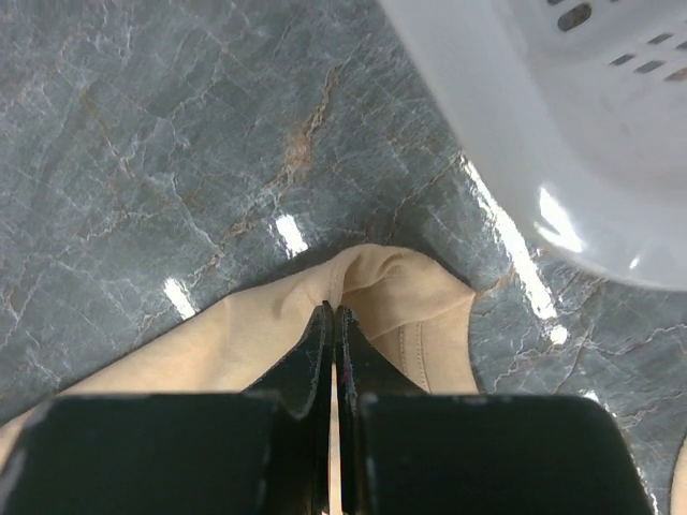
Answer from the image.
Camera distance of the tan t-shirt at pixel column 242, row 338? (Unit: cm) Answer in a sentence. The camera depth at the tan t-shirt at pixel column 242, row 338 is 20.7 centimetres.
From the camera's point of view, is the surface at column 654, row 186 or the surface at column 85, row 54 farther away? Answer in a sentence. Between the surface at column 654, row 186 and the surface at column 85, row 54, the one that lies farther from the camera is the surface at column 85, row 54.
how about the surface at column 273, row 229, is it farther than 40 centimetres from the camera
(yes/no) No.
Estimate the camera's range to the surface at column 603, row 202. (Unit: cm) Answer in a sentence. Seen from the camera, the surface at column 603, row 202 lies at a depth of 6.7 centimetres.
Give me the range from the camera to the surface at column 207, row 177. (Unit: cm) Answer in a sentence. The surface at column 207, row 177 sits 19.0 centimetres from the camera.
Work out how far the surface at column 640, row 367 is from the camera's viewpoint. (Unit: cm) Answer in a sentence. The distance between the lens and the surface at column 640, row 367 is 18.4 centimetres.
distance from camera to the surface at column 275, row 83? (Unit: cm) Answer in a sentence. From the lens, the surface at column 275, row 83 is about 17.0 centimetres away.
